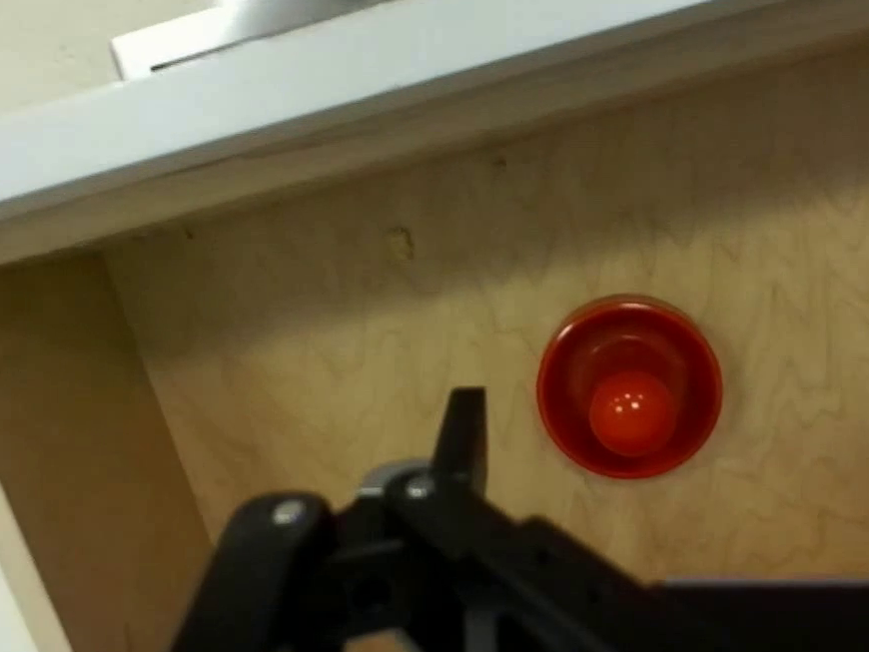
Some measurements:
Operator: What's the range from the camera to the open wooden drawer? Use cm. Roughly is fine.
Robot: around 31 cm
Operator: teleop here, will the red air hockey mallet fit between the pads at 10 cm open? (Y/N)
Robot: Y
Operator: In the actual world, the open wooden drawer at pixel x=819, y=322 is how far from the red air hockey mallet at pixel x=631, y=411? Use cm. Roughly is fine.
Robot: around 10 cm
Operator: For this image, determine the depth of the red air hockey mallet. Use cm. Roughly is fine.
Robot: around 27 cm
